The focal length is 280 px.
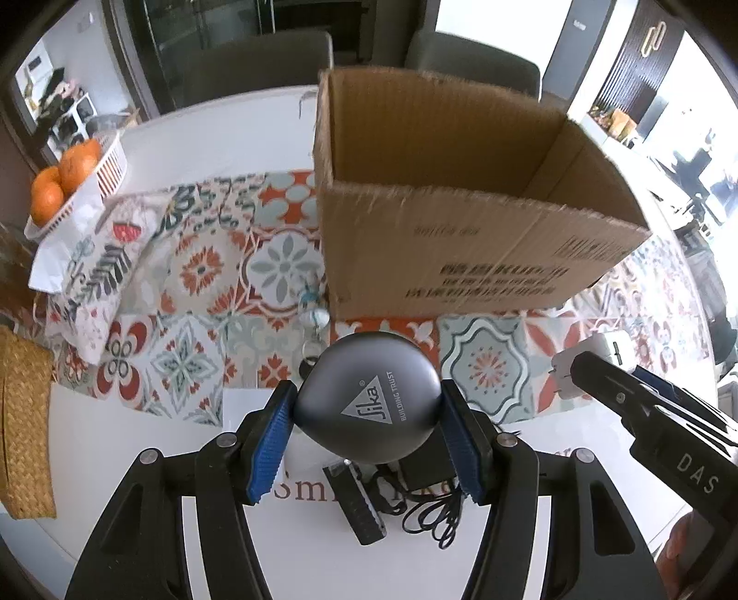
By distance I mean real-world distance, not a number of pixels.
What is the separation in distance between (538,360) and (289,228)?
0.932 ft

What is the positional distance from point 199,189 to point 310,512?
38.2 centimetres

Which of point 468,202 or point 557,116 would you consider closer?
point 468,202

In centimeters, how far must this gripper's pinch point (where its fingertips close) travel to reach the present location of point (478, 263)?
9.5

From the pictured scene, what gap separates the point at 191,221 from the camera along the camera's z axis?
0.28 meters

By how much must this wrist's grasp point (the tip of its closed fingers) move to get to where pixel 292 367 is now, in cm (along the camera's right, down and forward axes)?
(-6.1, 0.9, 9.6)

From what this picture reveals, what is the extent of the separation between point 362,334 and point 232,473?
0.222 feet

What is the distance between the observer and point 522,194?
0.902 ft

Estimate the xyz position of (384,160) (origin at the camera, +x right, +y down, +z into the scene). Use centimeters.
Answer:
(1.7, -14.4, 24.0)

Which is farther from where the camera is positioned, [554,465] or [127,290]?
[127,290]

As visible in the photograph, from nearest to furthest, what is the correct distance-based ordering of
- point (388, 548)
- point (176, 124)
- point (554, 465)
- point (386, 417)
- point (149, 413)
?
point (554, 465) < point (386, 417) < point (388, 548) < point (149, 413) < point (176, 124)

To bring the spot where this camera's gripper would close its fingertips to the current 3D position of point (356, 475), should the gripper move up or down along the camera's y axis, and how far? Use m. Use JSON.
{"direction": "down", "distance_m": 0.077}

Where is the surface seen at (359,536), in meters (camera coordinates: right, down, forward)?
(-0.004, 0.157, 0.155)

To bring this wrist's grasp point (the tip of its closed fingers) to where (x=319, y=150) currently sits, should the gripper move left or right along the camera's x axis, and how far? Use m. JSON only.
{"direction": "left", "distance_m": 0.021}

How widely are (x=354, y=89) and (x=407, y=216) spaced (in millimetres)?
144

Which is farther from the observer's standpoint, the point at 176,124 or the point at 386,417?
the point at 176,124

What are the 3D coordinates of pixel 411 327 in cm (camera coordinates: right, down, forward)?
(3.9, 1.2, 24.4)

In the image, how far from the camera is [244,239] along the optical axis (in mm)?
271

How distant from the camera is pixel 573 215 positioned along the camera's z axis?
0.11 m

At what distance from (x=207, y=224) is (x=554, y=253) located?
0.33 m

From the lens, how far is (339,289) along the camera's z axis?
0.585 feet

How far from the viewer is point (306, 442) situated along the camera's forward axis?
204 mm

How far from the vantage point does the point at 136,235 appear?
233mm

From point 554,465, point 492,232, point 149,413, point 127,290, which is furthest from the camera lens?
point 127,290

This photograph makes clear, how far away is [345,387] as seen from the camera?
0.10 meters

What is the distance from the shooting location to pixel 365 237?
12.7cm

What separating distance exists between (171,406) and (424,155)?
0.33 metres
